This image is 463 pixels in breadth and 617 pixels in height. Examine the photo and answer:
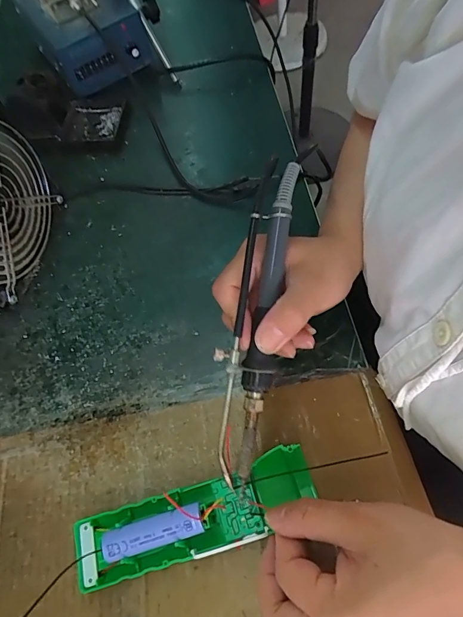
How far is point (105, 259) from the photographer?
0.379 m

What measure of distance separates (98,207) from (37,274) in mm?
90

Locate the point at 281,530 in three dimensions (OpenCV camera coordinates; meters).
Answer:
(0.029, 0.126, 0.224)

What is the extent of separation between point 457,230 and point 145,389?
0.246 metres

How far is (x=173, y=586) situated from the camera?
0.253 meters

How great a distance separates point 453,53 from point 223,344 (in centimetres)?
24.0

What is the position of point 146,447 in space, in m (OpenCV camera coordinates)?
(-0.064, 0.104, 0.295)

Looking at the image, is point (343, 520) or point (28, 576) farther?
point (28, 576)

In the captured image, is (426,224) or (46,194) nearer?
(426,224)

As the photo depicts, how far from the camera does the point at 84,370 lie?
1.093 feet

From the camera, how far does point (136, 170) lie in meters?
0.412

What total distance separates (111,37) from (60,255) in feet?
0.726

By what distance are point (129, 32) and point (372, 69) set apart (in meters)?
0.258

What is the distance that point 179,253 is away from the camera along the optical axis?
0.382m

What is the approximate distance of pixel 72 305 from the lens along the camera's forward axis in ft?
1.184

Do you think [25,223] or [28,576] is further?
[25,223]

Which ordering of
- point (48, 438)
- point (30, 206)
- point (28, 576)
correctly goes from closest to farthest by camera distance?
point (28, 576) → point (48, 438) → point (30, 206)

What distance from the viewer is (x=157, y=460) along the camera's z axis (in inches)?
11.46

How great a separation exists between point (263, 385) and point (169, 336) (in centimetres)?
12.9

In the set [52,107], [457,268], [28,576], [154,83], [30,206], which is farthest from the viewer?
[154,83]

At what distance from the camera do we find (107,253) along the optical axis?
382 mm

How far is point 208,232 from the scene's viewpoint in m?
0.388

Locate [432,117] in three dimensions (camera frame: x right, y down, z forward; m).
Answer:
(0.108, -0.103, 0.212)
